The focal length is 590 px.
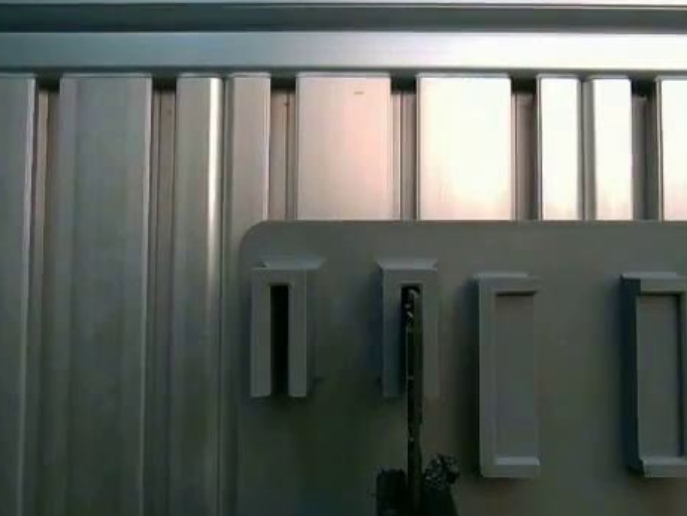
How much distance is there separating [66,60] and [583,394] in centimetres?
19.8

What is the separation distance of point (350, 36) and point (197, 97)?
0.176 ft

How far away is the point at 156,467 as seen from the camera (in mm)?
193

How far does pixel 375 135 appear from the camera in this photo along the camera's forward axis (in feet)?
0.625

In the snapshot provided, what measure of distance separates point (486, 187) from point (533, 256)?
0.027 meters

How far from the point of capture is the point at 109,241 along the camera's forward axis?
0.195m

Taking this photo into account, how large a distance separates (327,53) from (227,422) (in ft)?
0.404

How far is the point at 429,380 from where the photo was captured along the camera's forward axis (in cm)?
17.2

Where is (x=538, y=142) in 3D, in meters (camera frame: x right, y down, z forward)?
(0.064, -0.037, 0.189)

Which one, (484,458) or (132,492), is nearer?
(484,458)

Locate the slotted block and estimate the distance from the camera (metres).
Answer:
(408, 280), 0.173 metres

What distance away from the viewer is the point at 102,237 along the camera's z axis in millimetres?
195

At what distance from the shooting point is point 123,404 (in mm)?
193

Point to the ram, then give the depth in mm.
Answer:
[414, 376], 158 mm

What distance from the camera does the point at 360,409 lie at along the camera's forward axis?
7.31 inches

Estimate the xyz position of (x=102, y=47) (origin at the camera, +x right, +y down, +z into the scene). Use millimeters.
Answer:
(-79, -69, 194)

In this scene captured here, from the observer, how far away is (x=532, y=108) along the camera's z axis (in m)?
0.194
